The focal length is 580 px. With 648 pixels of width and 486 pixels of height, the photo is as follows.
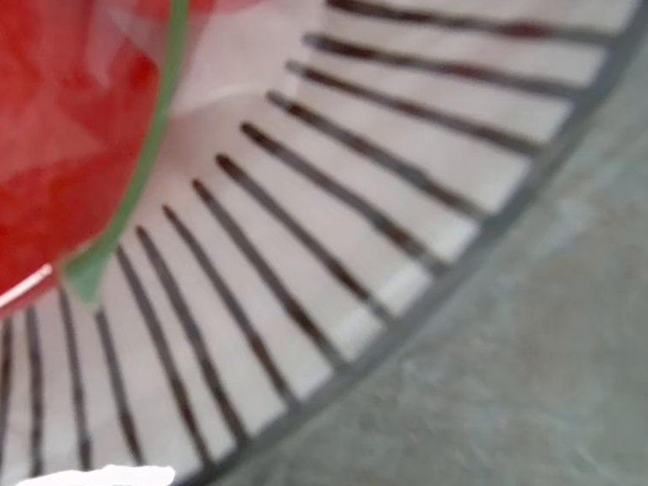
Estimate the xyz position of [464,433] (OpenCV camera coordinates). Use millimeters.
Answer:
(22, 30, 109)

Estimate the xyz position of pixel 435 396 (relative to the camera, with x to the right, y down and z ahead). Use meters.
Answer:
(0.017, 0.024, 0.107)

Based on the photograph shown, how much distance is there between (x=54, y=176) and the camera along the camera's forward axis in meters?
0.057

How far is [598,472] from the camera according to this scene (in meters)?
0.114

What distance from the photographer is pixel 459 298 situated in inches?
4.13

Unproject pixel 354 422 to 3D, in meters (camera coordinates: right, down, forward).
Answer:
(0.004, 0.029, 0.106)

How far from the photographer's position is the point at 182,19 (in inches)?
2.42

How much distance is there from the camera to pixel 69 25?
0.181 feet

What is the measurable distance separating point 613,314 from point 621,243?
11 mm

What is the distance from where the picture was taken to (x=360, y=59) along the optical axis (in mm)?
67

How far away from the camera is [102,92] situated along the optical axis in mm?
58

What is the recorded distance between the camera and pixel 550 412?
0.111 metres

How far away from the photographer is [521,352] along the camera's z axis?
0.108m

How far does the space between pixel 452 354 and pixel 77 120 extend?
74mm
